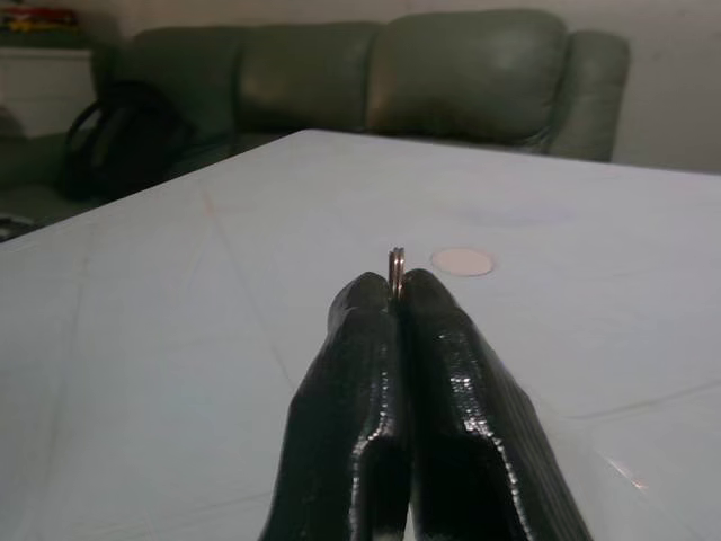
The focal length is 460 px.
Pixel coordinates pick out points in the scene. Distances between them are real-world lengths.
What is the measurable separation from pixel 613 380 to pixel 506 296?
88 millimetres

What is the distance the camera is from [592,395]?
0.724 feet

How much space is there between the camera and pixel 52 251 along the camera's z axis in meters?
0.37

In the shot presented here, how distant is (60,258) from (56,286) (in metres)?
0.05

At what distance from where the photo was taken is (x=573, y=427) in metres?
0.20

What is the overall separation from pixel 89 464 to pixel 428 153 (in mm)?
721

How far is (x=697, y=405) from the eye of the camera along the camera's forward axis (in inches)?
8.38

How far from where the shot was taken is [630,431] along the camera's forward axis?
0.20 metres

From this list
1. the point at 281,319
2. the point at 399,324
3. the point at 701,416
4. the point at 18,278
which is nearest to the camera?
the point at 399,324

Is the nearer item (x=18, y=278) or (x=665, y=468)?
(x=665, y=468)

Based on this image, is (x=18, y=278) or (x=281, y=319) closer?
(x=281, y=319)

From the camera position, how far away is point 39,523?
16.6cm

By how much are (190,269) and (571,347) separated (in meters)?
0.27

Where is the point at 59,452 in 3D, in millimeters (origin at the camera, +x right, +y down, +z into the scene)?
(-128, 78, 194)

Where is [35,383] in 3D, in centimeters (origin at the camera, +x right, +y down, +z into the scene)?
(-16.5, 5.9, 23.2)

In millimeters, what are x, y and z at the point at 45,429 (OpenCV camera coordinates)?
(-141, 73, 204)

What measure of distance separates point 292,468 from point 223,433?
15.9 cm

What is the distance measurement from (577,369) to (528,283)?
0.09 metres

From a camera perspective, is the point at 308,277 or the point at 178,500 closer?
the point at 178,500

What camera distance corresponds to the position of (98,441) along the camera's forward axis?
0.20 meters

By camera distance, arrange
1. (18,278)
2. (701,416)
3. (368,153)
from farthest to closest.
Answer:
(368,153) > (18,278) > (701,416)

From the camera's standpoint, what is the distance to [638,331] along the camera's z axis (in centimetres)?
26.7

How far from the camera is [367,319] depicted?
7.3cm
